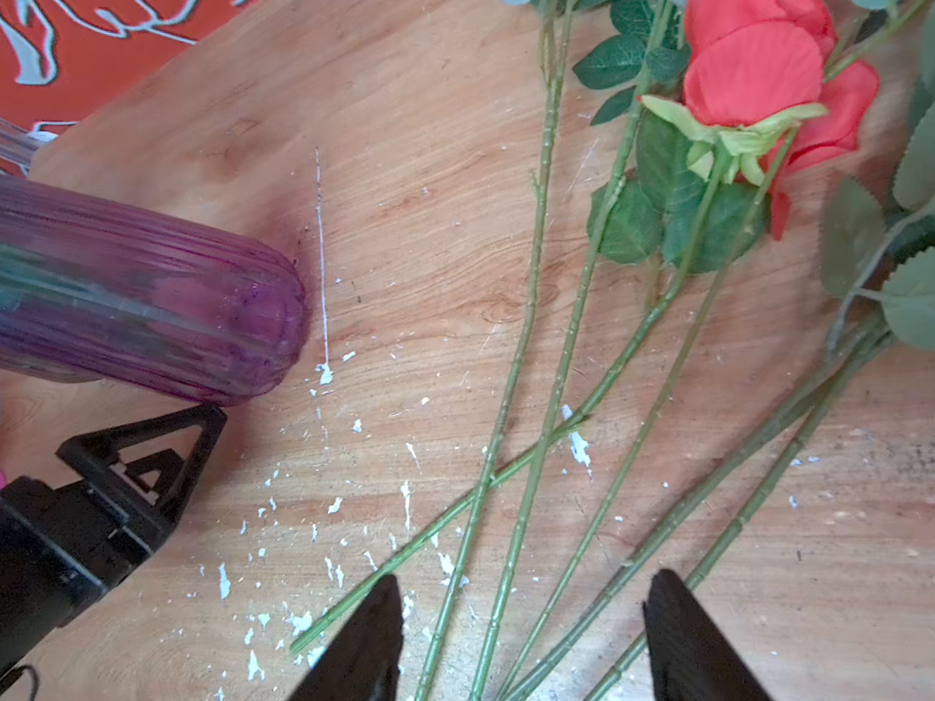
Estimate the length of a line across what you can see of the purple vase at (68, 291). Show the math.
Physical size ≈ 9.9 cm
Opposite edges: (43, 377), (96, 198)
Size in pixels = sqrt((96 - 43)^2 + (377 - 198)^2) = 187 px
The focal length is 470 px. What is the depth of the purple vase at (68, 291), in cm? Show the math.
Distance from the camera = focal length * physical size / size in pixels = 470 * 9.9 / 187 = 24.9 cm
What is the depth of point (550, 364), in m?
0.24
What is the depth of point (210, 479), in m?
0.33
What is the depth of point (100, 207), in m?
0.25
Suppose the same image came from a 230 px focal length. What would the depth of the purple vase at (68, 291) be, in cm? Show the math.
Distance from the camera = focal length * physical size / size in pixels = 230 * 9.9 / 187 = 12.2 cm
